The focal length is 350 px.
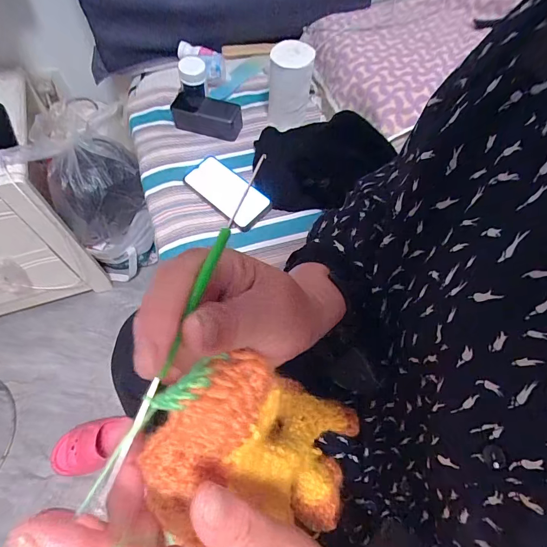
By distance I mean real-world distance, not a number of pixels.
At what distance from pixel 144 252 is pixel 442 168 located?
1009 millimetres

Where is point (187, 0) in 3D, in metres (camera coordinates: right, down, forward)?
(-0.222, -0.704, 0.905)

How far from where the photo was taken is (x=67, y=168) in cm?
80.0

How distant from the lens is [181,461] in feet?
0.542

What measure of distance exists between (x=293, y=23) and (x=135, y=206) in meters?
0.687

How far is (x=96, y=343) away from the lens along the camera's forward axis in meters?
1.068

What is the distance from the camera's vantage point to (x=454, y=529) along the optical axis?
0.208 meters

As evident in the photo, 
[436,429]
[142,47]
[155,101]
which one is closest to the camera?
[436,429]

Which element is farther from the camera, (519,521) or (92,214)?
(92,214)

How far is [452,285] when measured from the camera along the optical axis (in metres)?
0.204

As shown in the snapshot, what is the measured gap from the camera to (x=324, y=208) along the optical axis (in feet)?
2.056

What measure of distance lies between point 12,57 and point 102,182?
528 millimetres

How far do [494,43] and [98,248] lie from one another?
0.982 m

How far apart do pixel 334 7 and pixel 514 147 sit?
39.40 inches

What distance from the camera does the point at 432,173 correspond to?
0.729 ft

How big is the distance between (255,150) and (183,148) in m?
0.148

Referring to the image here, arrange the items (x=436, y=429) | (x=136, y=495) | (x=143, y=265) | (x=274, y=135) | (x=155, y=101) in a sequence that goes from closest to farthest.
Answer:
(x=136, y=495)
(x=436, y=429)
(x=274, y=135)
(x=155, y=101)
(x=143, y=265)

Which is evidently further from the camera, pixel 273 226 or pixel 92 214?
pixel 92 214

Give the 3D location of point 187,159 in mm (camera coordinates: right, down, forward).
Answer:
(-167, -222, 684)

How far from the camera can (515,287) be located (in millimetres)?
175

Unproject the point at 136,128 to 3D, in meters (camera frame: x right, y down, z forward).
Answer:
(-0.289, -0.306, 0.743)

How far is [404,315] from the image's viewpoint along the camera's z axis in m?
0.254

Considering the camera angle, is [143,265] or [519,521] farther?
[143,265]
